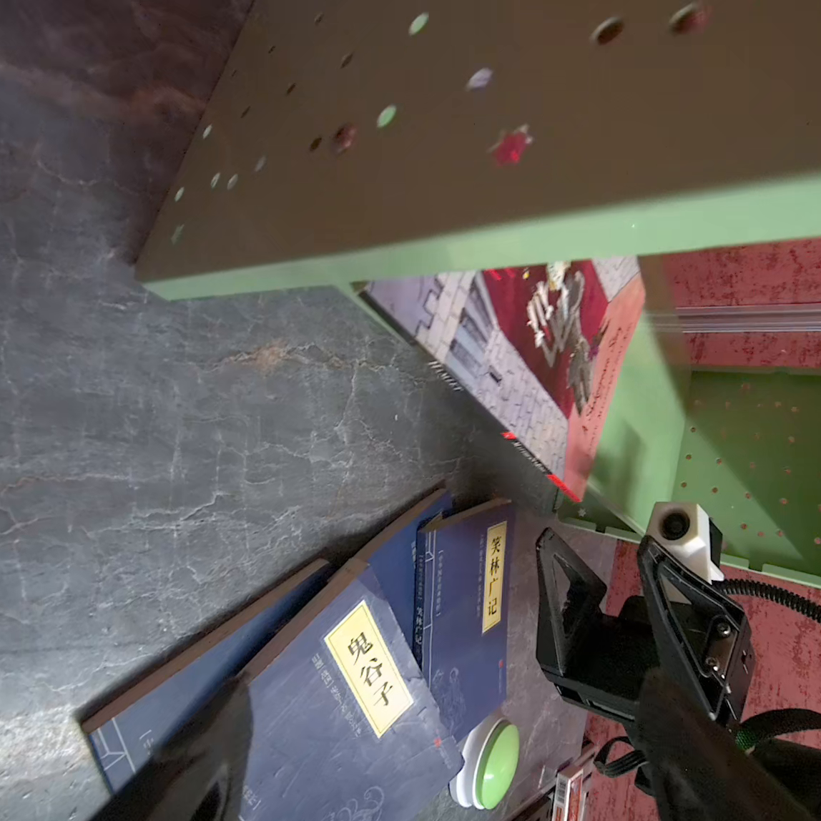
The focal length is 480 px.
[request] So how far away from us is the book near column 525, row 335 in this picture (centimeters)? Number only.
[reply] 20.7
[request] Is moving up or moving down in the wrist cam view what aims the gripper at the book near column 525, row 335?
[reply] up
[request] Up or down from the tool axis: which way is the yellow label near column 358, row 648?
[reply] down
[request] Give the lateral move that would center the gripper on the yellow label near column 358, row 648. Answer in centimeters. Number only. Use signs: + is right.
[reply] -5.3
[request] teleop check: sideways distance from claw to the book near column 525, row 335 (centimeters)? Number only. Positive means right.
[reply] 3.4
